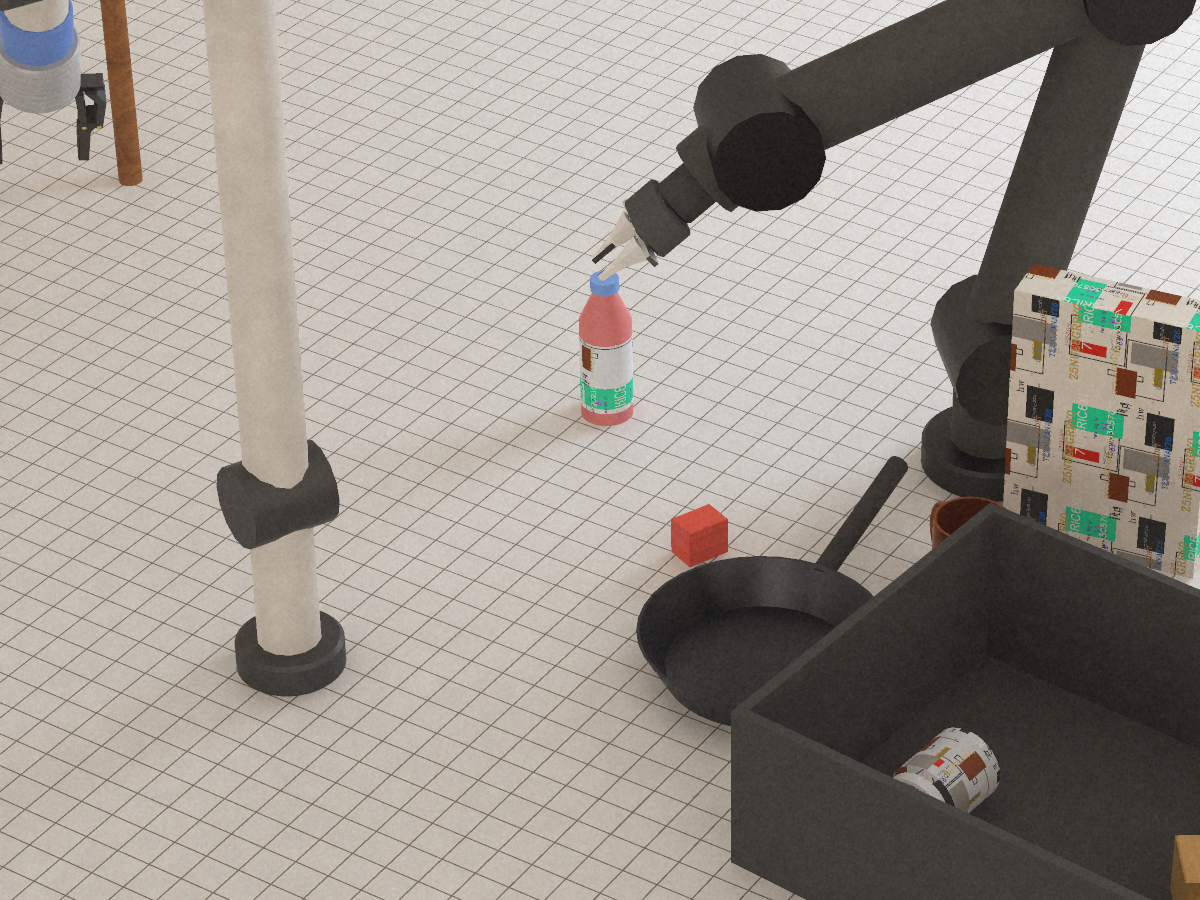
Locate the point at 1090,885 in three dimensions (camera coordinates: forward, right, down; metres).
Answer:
(3.030, 0.399, 0.355)

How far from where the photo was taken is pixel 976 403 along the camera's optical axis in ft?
12.188

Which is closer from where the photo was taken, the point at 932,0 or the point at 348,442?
the point at 348,442

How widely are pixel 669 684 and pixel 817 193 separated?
99.3 centimetres

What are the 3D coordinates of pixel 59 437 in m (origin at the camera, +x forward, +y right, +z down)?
(3.904, -0.567, -0.013)

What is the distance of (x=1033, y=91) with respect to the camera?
176.92 inches

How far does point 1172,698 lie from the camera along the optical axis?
342.6 centimetres

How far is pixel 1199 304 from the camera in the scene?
3.545 meters

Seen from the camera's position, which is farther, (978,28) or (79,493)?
(79,493)

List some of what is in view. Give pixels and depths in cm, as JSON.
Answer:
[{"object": "block", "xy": [699, 535], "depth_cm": 367.6}]

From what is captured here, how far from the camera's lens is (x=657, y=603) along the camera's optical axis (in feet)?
11.738

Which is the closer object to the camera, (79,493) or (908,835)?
(908,835)

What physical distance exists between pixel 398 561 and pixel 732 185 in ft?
1.687

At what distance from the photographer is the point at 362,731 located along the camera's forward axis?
3.483 metres

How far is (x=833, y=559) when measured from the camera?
11.877 feet

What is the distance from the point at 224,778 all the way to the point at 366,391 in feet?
2.160

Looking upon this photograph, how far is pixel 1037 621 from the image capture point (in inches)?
137.54

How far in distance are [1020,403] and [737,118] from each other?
40.7 cm
